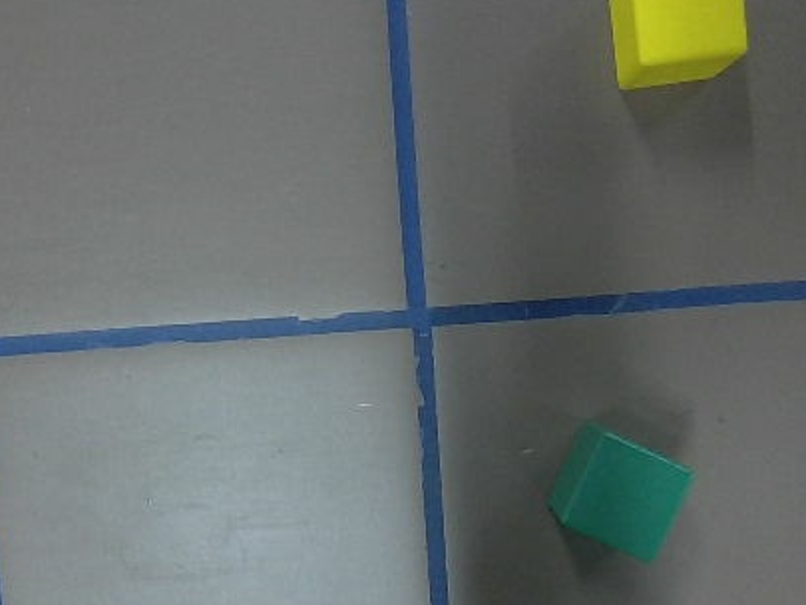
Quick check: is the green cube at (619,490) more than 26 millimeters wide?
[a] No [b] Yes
b
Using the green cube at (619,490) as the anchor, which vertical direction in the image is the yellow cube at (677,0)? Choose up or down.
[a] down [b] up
b
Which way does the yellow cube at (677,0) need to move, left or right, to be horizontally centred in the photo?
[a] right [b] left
b
